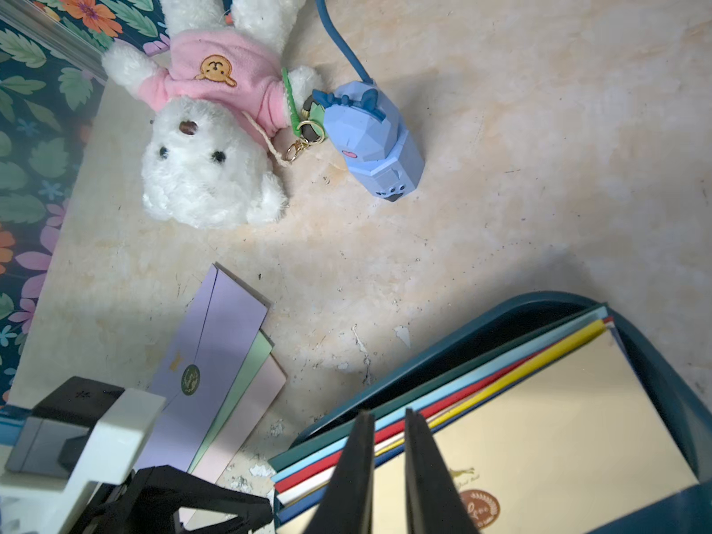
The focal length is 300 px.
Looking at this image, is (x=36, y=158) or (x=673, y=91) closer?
(x=673, y=91)

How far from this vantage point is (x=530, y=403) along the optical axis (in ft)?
0.476

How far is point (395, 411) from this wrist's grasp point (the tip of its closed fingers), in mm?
75

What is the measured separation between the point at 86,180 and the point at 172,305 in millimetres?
367

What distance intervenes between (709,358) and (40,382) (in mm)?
779

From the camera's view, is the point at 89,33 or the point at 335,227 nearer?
the point at 335,227

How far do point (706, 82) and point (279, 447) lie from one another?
1.447ft

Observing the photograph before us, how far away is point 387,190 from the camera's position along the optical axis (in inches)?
10.40

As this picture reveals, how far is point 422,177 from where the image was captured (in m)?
0.278

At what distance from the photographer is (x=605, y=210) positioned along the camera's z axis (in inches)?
8.10

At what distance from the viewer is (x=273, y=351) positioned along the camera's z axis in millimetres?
318

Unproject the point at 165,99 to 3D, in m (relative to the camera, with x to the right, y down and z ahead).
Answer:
(-0.196, -0.163, 0.326)

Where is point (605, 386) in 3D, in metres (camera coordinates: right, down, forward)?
(0.121, 0.054, 0.136)

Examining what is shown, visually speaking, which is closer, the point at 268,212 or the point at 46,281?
the point at 268,212

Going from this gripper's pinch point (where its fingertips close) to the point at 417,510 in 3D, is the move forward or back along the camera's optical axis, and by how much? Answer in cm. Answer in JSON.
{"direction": "back", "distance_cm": 4.0}

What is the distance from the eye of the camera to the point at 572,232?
213 millimetres

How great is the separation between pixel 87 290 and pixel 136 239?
120 millimetres

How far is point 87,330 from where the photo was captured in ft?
1.570

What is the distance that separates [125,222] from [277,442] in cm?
40.8

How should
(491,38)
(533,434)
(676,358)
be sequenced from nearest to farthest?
(533,434) → (676,358) → (491,38)

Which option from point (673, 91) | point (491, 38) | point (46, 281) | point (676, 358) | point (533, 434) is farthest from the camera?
point (46, 281)

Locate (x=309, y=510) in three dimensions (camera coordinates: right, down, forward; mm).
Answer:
(-26, 133, 181)

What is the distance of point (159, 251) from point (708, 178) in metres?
0.573

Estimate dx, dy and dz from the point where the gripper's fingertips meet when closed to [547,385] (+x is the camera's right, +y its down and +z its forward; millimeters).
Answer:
(86, 6, 46)

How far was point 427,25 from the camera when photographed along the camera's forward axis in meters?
0.311

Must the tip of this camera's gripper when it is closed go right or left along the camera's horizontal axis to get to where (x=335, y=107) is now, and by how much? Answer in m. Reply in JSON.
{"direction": "left", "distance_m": 0.022}

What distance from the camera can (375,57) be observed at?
334 mm
